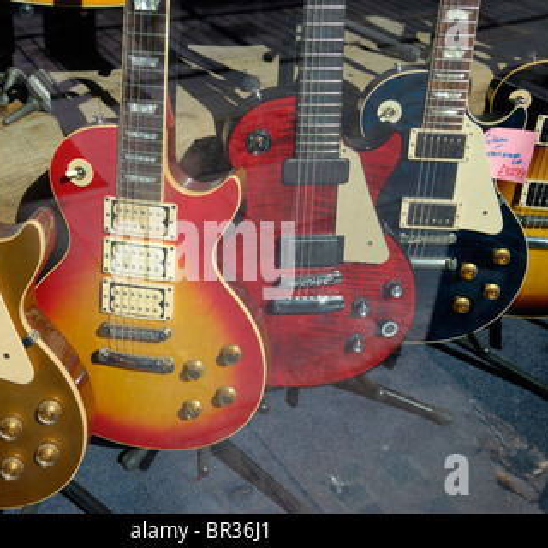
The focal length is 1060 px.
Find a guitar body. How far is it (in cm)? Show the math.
Position in the image: (187, 310)
Endpoints: (84, 129), (208, 444)
Size in the image = √((208 - 84)² + (444 - 129)²) = 339 px
Actual size ≈ 45.0 cm
Distance = focal length · actual size / size in the image = 1060 · 45.0 / 339 = 140.7 cm
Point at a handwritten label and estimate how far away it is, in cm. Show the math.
Position in the image: (509, 153)
Endpoints: (506, 129), (516, 182)
Size in the image = √((516 - 506)² + (182 - 129)²) = 54 px
Actual size ≈ 8.0 cm
Distance = focal length · actual size / size in the image = 1060 · 8.0 / 54 = 157.0 cm
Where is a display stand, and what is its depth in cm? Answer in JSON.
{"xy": [504, 363], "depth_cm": 173.7}
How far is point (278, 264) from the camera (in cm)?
150.3
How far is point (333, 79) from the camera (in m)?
1.421
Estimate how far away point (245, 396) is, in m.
1.443
